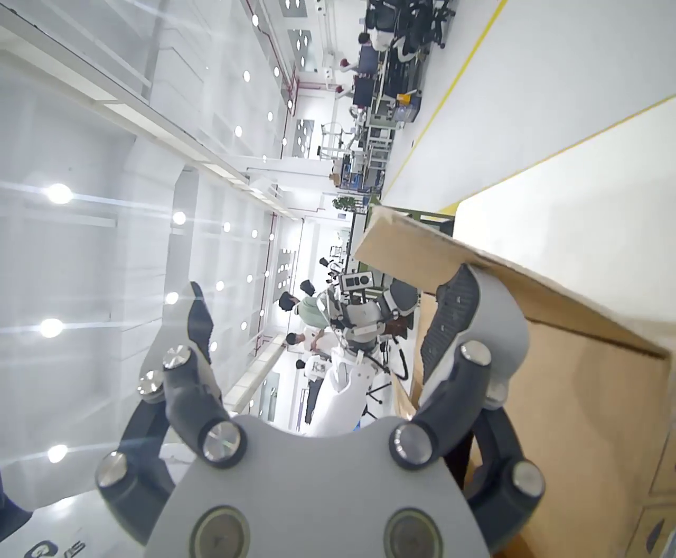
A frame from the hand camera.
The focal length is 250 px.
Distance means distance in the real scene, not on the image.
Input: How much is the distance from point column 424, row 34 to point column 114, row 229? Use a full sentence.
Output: The distance of point column 424, row 34 from point column 114, row 229 is about 514 centimetres.
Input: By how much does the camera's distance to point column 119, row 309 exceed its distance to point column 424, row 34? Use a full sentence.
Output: The depth gap between point column 424, row 34 and the farther point column 119, row 309 is 59 centimetres.
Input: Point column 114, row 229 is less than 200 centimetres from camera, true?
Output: No.
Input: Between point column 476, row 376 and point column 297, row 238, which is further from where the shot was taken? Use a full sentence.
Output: Measured from the camera, the farther of point column 297, row 238 and point column 476, row 376 is point column 297, row 238.
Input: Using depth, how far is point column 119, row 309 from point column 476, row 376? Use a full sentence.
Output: The straight-line distance between point column 119, row 309 and point column 476, row 376 is 493 centimetres.
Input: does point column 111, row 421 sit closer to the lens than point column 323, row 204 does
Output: Yes.
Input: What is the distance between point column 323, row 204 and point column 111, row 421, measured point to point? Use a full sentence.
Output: The vector from point column 323, row 204 to point column 111, row 421 has a length of 627 centimetres.
